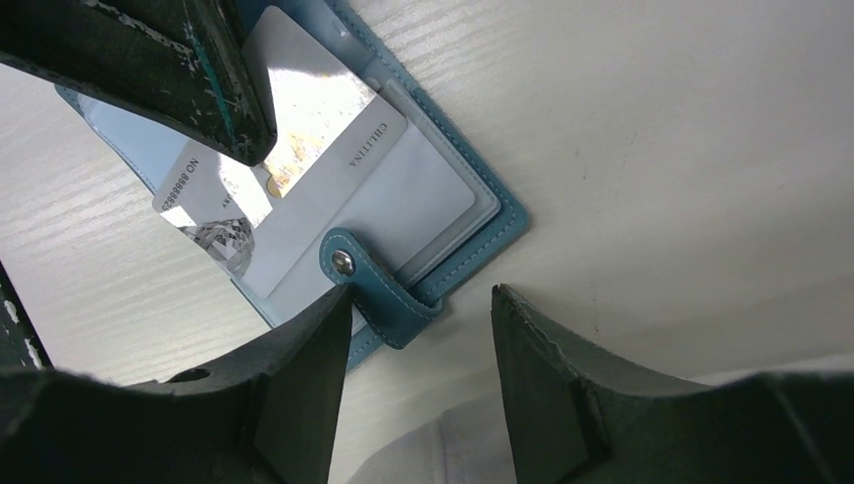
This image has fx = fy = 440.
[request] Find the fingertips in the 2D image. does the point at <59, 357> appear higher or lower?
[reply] Lower
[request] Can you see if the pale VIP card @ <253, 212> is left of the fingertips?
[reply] Yes
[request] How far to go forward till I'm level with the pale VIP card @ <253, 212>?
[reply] 2.5 centimeters
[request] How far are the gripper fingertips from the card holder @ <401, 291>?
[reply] 0.7 centimeters
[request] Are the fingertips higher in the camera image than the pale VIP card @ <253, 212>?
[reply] No
